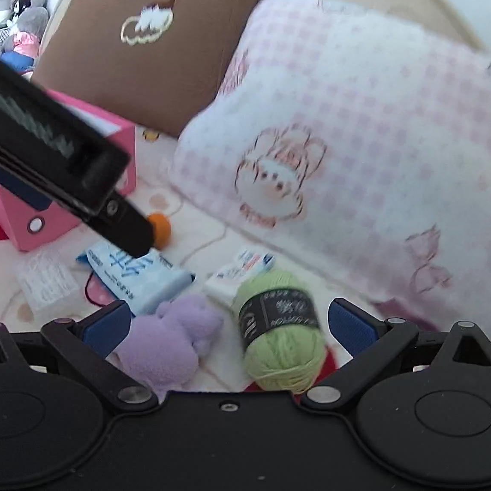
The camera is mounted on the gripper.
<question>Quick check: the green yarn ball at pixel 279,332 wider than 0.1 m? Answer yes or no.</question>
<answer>no</answer>
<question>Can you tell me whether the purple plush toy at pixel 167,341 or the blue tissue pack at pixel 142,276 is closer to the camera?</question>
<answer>the purple plush toy</answer>
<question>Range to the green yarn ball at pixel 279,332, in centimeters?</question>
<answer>24.1 cm</answer>
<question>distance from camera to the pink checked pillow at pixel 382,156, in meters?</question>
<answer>0.347 m</answer>
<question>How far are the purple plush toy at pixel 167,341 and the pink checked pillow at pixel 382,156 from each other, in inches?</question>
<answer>12.3 in</answer>
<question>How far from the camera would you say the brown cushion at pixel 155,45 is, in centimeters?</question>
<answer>51.1 cm</answer>
